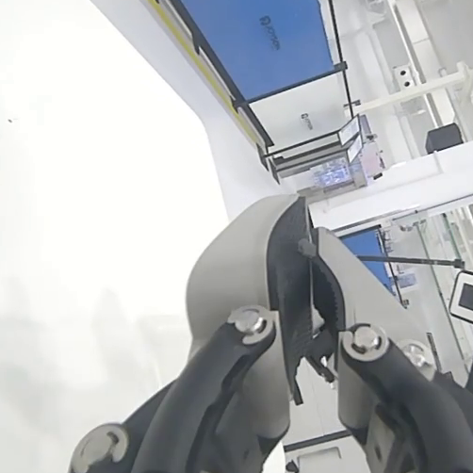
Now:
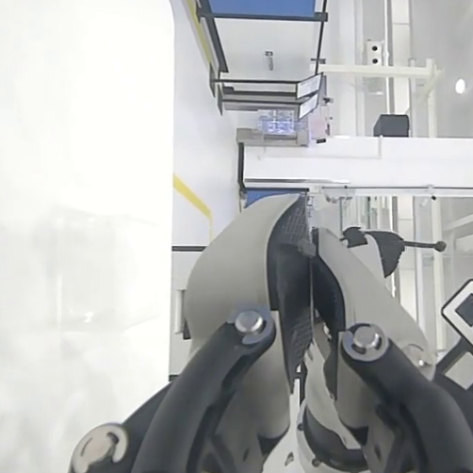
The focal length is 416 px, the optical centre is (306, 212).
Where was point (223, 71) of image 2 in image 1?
[270, 145]
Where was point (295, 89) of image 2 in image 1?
[338, 138]
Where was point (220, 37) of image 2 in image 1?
[258, 118]
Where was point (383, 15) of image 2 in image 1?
[401, 40]
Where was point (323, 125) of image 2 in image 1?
[376, 161]
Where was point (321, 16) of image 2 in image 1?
[341, 65]
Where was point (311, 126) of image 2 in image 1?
[365, 166]
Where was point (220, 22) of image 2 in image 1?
[254, 105]
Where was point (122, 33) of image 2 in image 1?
[168, 156]
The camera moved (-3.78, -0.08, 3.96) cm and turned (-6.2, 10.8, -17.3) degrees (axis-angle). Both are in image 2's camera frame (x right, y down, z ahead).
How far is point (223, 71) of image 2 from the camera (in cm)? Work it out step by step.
Match in image 1: (270, 145)
Lens distortion: small
Without the rotation = (270, 145) rotated by (6.2, -10.8, 17.3) degrees = (218, 75)
Disparity in x = 218 - 223 = -5 px, too small to triangulate
Depth by eye ≈ 297.1 cm
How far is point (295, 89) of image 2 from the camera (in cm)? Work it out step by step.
Match in image 1: (338, 138)
Lens distortion: small
Without the rotation = (338, 138) rotated by (6.2, -10.8, 17.3) degrees = (288, 93)
Disparity in x = 288 - 295 = -7 px, too small to triangulate
Depth by eye ≈ 308.3 cm
